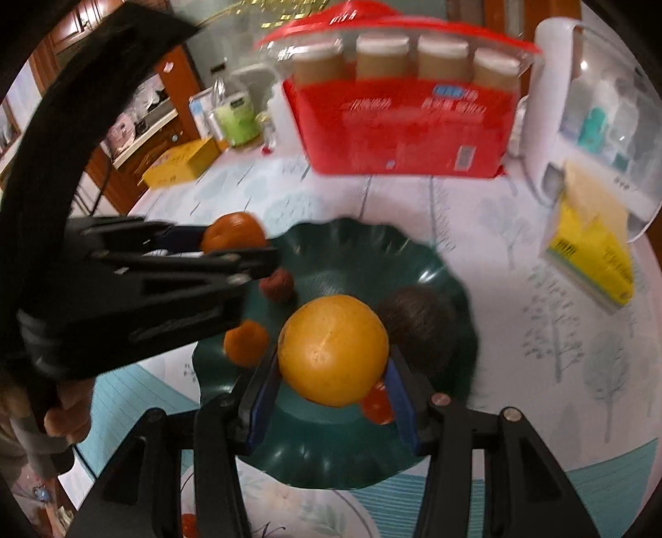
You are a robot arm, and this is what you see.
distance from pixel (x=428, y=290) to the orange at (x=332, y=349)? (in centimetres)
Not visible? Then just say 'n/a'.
10
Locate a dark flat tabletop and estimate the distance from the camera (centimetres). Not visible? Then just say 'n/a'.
n/a
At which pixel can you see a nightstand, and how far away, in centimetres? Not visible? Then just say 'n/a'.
n/a
